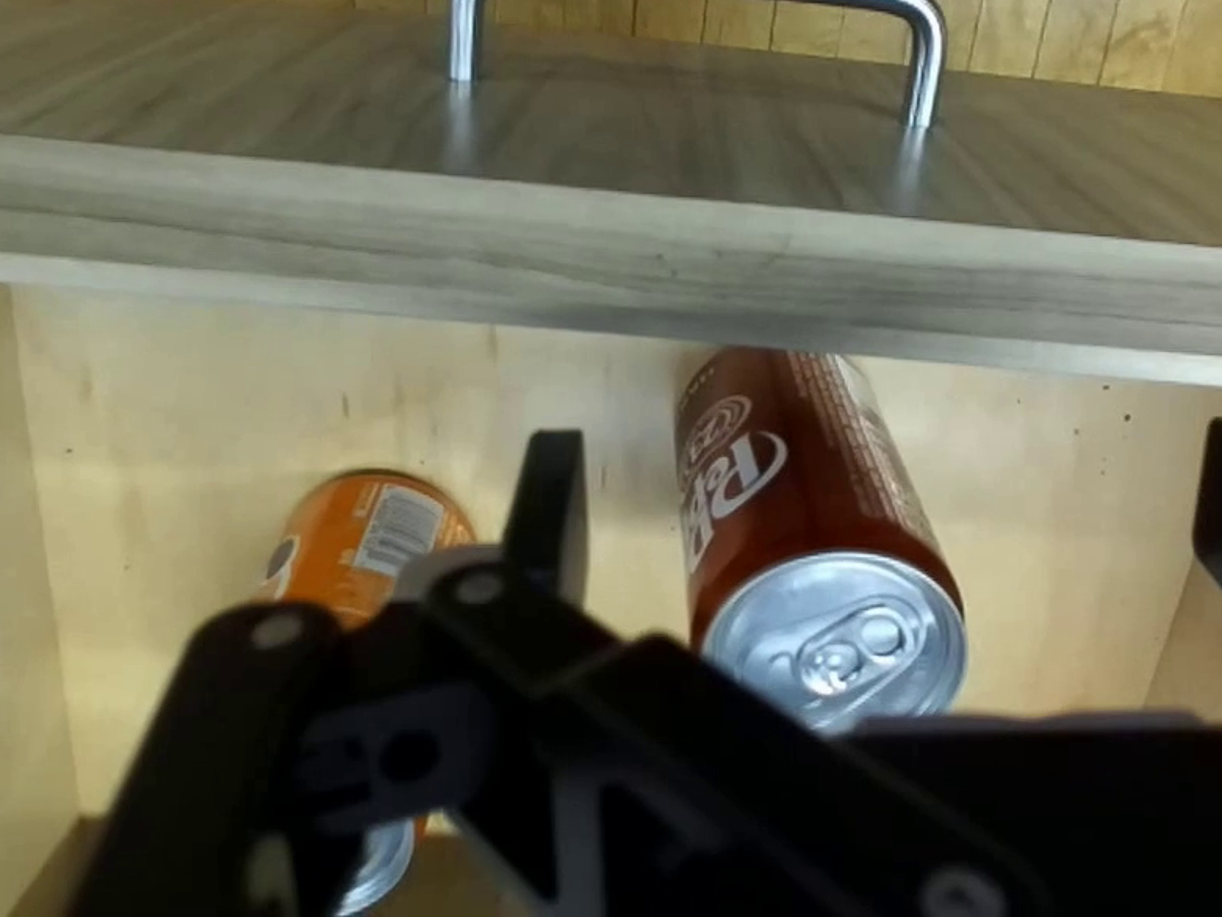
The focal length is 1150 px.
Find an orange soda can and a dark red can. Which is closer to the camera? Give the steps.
Orange soda can: pixel (373, 520), depth: about 30.9 cm
Dark red can: pixel (825, 593), depth: about 22.5 cm
Compare the depths: 22.5 < 30.9
Closer to the camera: dark red can
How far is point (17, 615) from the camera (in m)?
0.335
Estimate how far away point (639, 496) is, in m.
0.336
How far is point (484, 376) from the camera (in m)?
0.320
